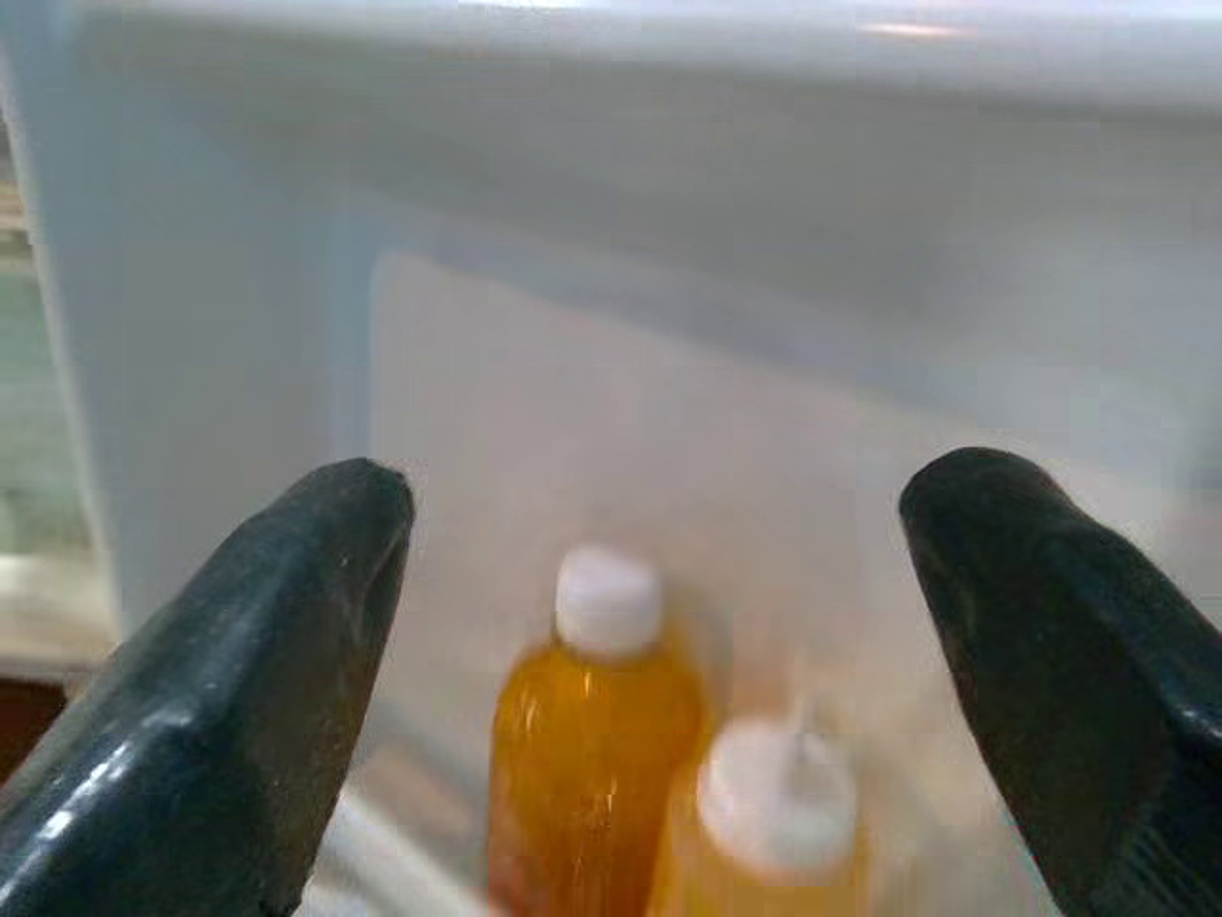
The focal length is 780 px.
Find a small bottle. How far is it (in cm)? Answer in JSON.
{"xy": [600, 711], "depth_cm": 20.3}
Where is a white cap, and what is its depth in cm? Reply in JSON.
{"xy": [608, 593], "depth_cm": 20.4}
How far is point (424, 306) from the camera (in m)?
0.246
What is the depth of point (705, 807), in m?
0.179
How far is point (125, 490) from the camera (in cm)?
25.2
